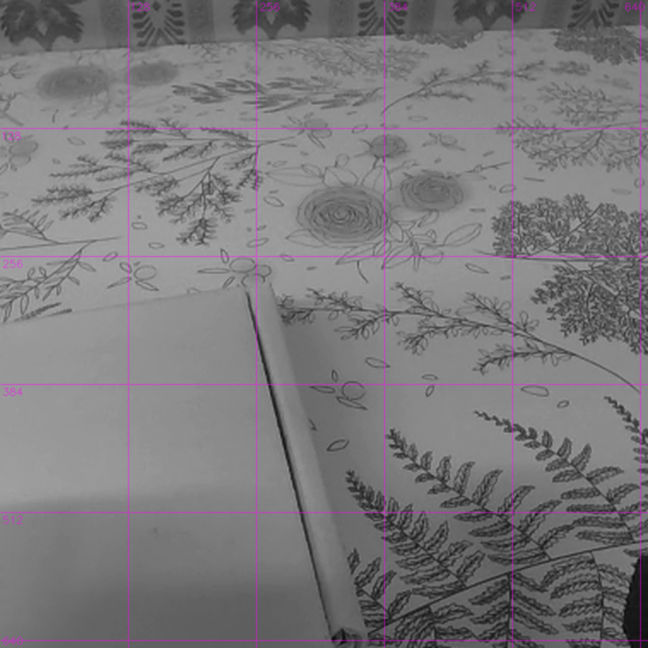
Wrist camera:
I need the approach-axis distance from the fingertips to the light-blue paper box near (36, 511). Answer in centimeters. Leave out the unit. 4.1
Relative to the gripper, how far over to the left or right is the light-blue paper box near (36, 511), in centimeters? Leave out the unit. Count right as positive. -5.5
